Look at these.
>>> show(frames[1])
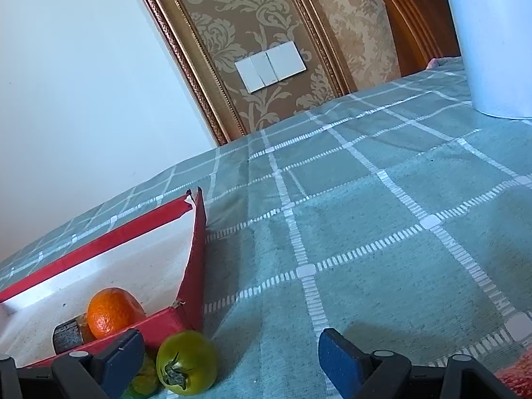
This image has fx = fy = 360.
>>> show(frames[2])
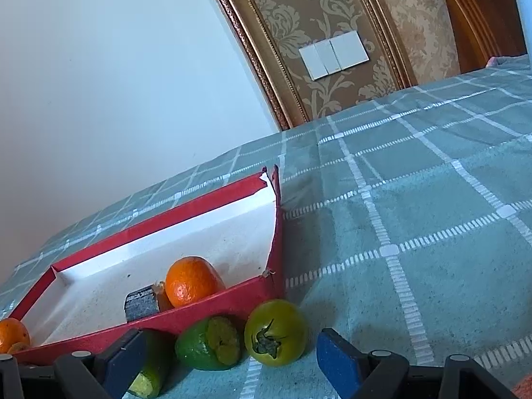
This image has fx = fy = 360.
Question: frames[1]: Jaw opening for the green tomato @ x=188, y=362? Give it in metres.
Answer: 0.031 m

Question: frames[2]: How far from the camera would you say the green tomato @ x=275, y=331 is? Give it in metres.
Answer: 0.166 m

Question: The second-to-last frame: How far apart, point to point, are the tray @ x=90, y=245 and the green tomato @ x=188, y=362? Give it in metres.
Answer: 0.262 m

